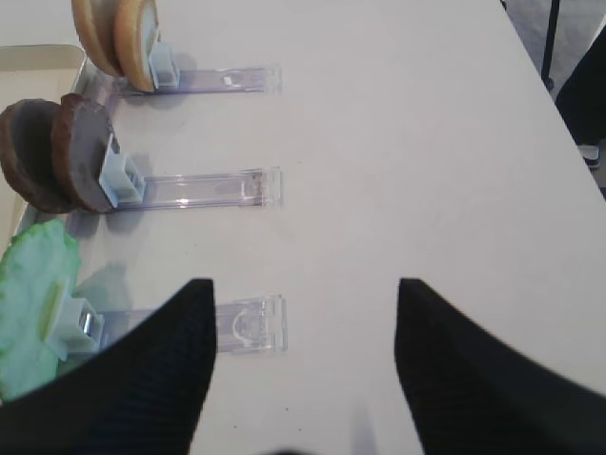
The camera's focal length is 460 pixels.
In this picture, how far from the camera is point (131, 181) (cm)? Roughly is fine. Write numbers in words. Thirty-three centimetres.
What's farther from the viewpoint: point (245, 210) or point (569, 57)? Point (569, 57).
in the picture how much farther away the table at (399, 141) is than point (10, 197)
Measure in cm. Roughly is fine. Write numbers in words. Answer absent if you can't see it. Six centimetres.
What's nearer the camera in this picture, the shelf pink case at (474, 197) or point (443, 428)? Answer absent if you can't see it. absent
